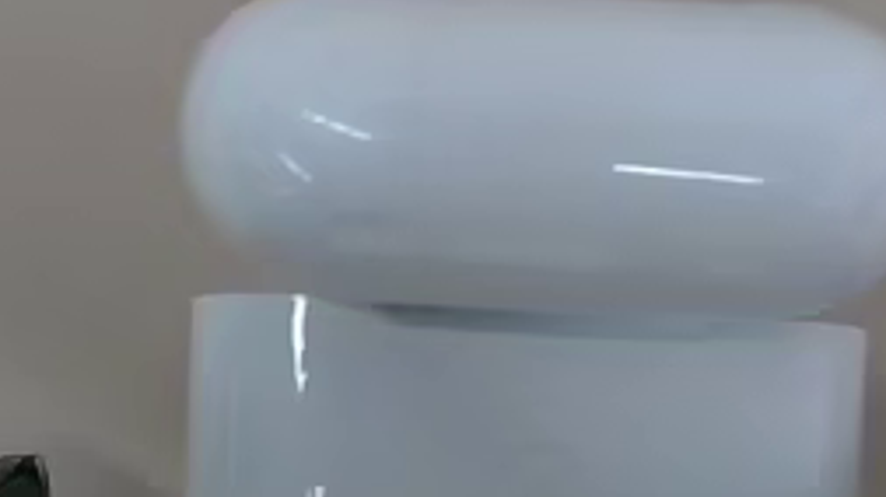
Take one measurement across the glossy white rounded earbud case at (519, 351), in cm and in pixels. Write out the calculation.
True size ≈ 4.7 cm
Edges: (194, 333), (862, 371)
Apparent size = √((862 - 194)² + (371 - 333)²) = 669 px
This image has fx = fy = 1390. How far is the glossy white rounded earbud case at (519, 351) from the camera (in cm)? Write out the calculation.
Depth = focal length × true size / apparent size = 1390 × 4.7 / 669 = 9.8 cm
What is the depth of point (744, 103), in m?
0.082
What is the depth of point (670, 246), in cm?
8.4
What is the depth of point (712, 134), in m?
0.082
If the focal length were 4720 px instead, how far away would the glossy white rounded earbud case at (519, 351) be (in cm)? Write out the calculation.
Depth = focal length × true size / apparent size = 4720 × 4.7 / 669 = 33.2 cm
